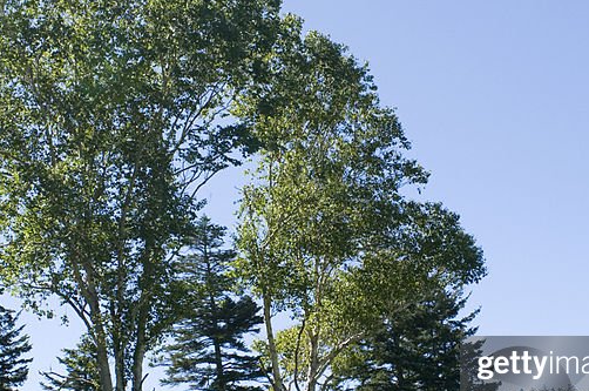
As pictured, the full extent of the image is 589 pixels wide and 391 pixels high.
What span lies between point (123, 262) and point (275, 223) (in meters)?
4.95

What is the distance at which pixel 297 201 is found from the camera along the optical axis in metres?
19.1

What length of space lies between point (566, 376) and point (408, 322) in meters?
8.33

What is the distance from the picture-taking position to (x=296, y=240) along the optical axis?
18753 mm

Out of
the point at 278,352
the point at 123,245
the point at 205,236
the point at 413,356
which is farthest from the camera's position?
the point at 413,356

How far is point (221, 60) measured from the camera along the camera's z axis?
16.2 meters

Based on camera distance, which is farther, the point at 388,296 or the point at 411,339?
the point at 411,339

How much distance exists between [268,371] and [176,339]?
55.7ft

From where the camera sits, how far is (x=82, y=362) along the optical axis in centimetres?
1786

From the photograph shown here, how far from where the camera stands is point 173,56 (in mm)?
16124

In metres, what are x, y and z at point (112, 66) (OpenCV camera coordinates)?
(-3.03, -2.14, 14.95)

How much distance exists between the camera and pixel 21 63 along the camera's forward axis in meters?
15.4

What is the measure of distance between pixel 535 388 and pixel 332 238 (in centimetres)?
1705

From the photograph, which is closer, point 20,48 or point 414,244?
point 20,48

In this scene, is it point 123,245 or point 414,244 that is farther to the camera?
point 414,244

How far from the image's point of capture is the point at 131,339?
48.9 feet

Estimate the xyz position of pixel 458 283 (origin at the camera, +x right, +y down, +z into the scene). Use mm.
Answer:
(3833, 2059, 20231)

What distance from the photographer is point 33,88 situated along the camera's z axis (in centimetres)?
1551

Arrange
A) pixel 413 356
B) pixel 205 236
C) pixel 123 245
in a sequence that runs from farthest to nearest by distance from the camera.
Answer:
pixel 413 356 → pixel 205 236 → pixel 123 245

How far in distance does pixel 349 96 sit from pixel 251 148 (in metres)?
3.78

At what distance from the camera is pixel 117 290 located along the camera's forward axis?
14866 millimetres

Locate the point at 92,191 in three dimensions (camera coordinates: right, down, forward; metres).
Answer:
(-3.36, -0.05, 14.83)

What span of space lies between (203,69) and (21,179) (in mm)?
3775
